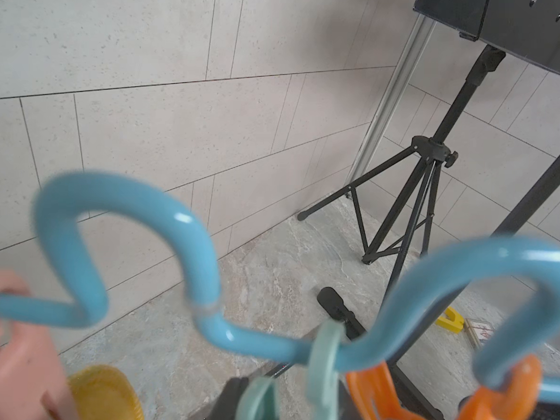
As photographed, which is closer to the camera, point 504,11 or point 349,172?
point 504,11

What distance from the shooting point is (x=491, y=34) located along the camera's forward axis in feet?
1.11

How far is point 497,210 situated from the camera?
725 mm

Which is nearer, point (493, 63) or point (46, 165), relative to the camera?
point (46, 165)

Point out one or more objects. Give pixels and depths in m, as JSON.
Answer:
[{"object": "teal clip", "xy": [321, 384], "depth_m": 0.077}]

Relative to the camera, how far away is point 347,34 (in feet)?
1.67

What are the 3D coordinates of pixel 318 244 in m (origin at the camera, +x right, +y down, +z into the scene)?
(0.086, 0.073, 0.701)

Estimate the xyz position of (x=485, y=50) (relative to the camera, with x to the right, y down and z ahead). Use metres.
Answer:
(0.279, -0.202, 0.423)

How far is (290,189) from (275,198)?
48mm

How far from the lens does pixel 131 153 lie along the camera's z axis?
1.121ft

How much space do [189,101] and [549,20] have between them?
0.43 metres

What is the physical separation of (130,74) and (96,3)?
5.8 cm

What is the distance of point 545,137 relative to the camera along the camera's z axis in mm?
625

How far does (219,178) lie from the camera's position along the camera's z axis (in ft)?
1.57

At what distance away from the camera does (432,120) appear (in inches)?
29.59

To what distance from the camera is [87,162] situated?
0.31 metres

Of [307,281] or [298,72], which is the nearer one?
[298,72]

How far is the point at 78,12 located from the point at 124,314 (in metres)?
0.38
